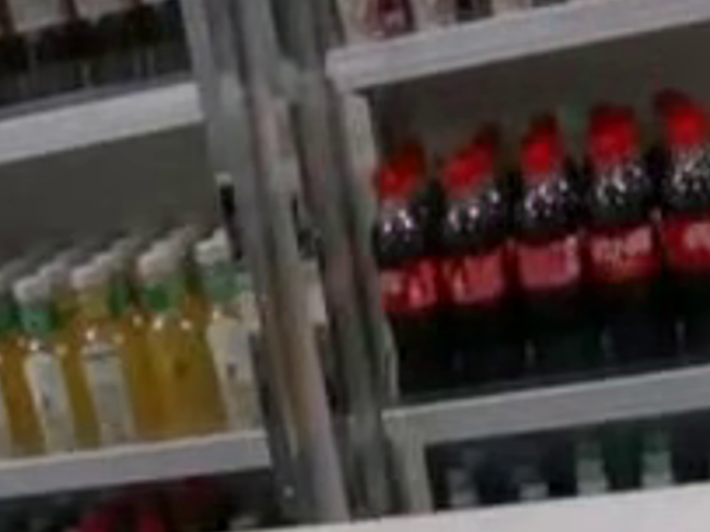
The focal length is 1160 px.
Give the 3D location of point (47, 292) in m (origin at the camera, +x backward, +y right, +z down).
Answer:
(-1.248, -0.332, 0.030)

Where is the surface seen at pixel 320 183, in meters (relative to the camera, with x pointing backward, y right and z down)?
(-1.168, -0.036, -0.080)

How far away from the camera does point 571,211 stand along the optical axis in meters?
1.125

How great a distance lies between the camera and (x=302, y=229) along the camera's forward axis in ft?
3.503

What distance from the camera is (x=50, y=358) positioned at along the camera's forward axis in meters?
1.239

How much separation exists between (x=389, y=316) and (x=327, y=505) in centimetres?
19.5

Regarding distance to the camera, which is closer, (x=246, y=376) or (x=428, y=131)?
(x=246, y=376)

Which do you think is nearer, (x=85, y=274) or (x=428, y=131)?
(x=85, y=274)

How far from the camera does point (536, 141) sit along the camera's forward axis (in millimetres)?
1234

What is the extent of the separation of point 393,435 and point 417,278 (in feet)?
0.518

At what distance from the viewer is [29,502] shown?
147.0cm

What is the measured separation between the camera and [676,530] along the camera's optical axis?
603mm

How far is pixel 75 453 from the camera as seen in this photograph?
1237mm

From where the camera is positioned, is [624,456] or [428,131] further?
[428,131]

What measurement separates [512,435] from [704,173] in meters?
0.391

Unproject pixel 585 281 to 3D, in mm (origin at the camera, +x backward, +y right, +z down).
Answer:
(-1132, 223, 17)

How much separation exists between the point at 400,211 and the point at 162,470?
0.373m

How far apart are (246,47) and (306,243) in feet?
0.594

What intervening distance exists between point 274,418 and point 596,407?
12.18 inches

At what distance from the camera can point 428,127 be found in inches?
56.24

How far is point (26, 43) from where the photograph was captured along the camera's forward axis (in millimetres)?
1239
